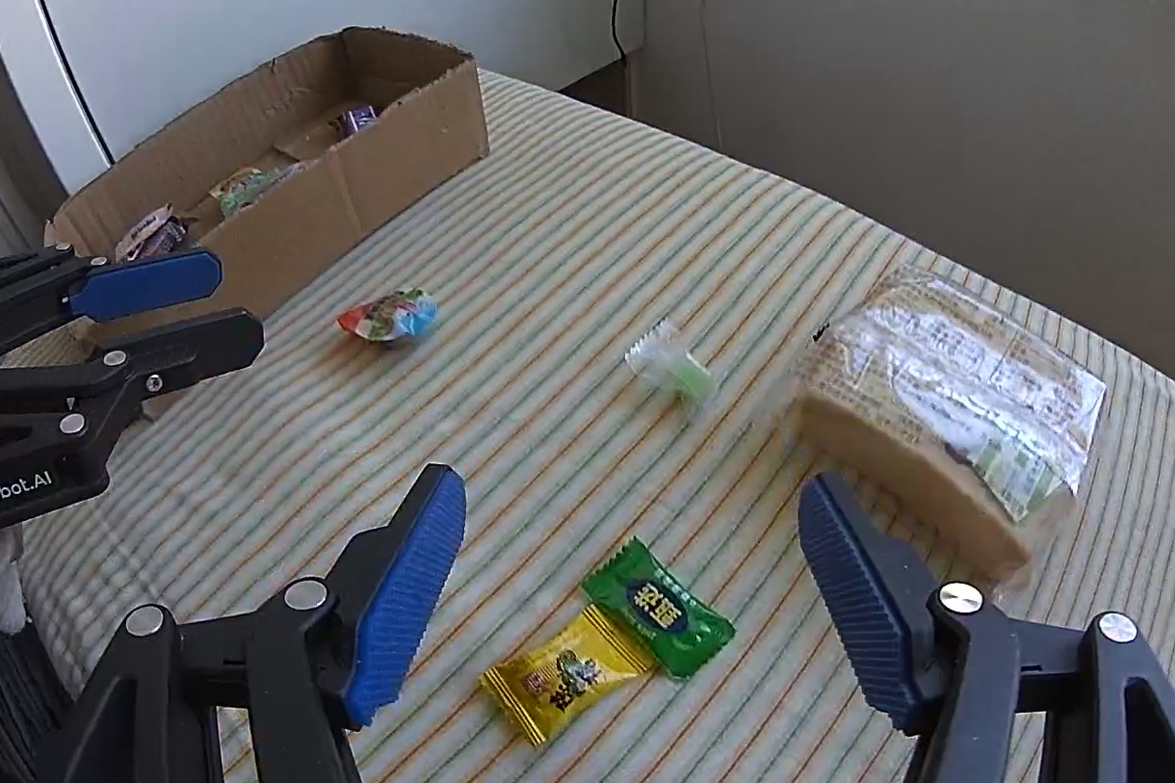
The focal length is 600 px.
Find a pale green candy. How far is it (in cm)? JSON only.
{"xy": [669, 373], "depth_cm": 22.0}
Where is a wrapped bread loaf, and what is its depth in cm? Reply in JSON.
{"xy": [942, 408], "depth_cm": 17.5}
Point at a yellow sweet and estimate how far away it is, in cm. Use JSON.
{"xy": [566, 682], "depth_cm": 15.0}
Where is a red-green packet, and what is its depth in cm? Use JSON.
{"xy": [385, 316], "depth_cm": 23.5}
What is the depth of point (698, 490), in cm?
20.2
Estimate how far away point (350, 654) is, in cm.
6.3
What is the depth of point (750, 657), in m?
0.163
